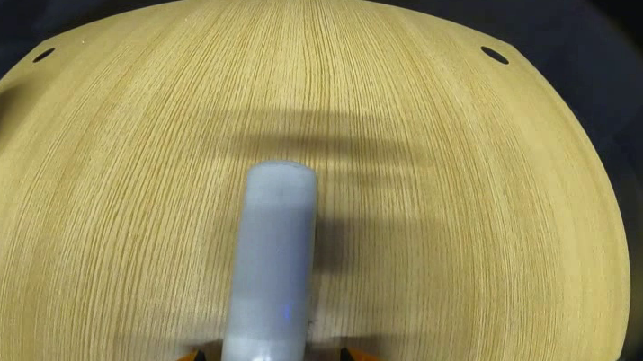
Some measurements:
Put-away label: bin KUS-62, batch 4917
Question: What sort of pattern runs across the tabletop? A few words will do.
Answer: streaky wood grain lines

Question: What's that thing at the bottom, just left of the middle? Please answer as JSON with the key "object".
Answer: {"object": "smooth pale grey cylinder with a rounded end"}

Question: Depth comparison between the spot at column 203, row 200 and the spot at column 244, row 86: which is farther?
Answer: the spot at column 244, row 86

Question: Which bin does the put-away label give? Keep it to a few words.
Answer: KUS-62

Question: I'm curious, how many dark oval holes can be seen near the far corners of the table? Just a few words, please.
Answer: two holes

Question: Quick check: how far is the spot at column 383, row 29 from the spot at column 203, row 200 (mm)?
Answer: 328 mm

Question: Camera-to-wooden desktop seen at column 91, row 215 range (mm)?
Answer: 151 mm

